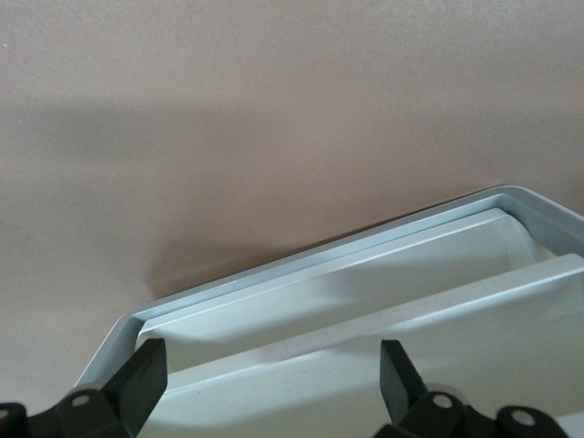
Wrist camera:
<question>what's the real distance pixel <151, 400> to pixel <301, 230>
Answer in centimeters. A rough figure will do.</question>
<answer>14 centimeters.</answer>
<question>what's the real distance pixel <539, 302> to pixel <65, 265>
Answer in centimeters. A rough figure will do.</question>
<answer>29 centimeters.</answer>
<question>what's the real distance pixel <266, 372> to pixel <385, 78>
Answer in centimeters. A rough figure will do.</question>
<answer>17 centimeters.</answer>
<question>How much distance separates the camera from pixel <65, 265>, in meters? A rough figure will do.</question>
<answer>0.26 meters.</answer>
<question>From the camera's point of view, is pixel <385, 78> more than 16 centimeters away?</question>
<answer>Yes.</answer>
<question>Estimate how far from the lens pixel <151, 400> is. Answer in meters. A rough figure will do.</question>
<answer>0.13 meters.</answer>
